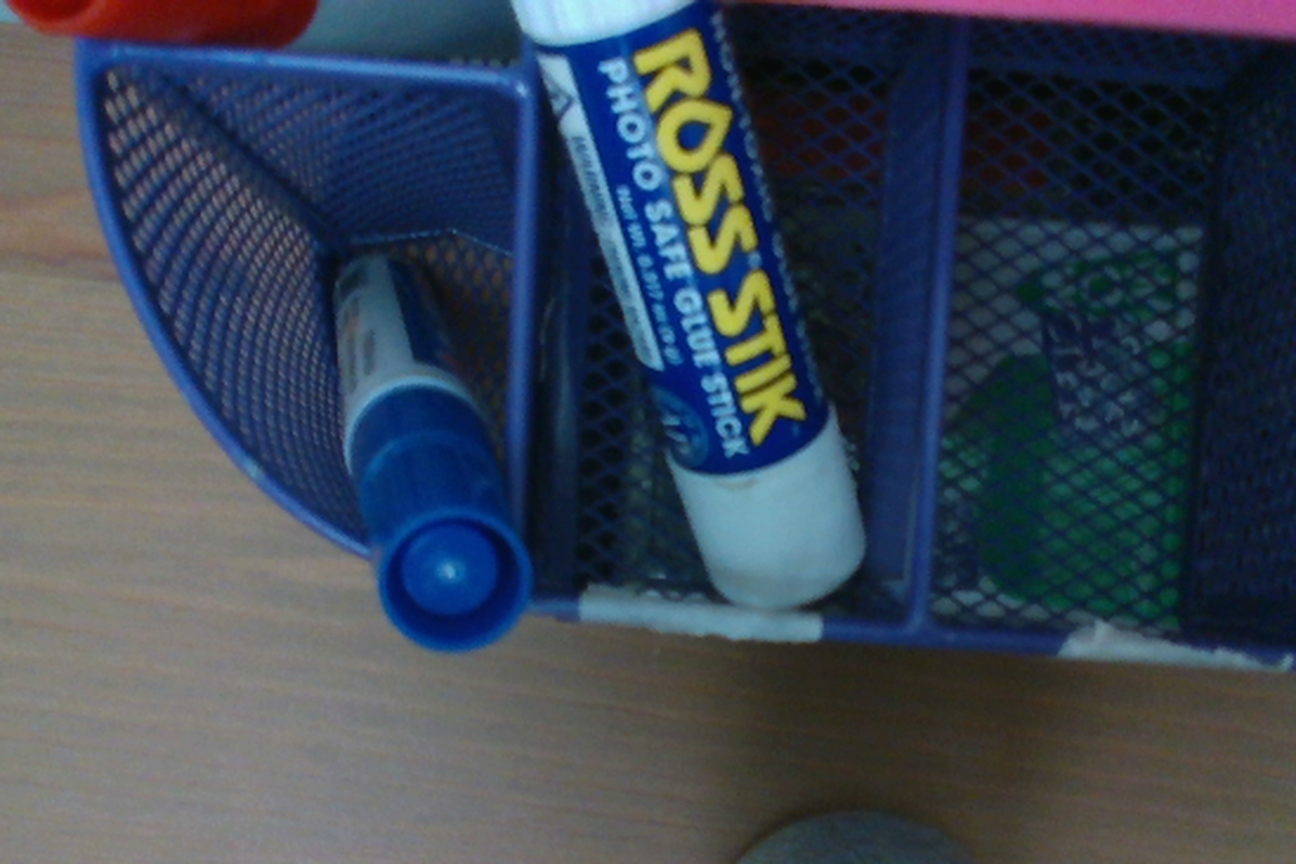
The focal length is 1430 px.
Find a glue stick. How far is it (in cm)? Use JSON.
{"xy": [640, 72], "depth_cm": 14.1}
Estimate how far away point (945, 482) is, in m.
0.225
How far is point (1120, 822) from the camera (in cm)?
26.1
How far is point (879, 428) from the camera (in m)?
0.173
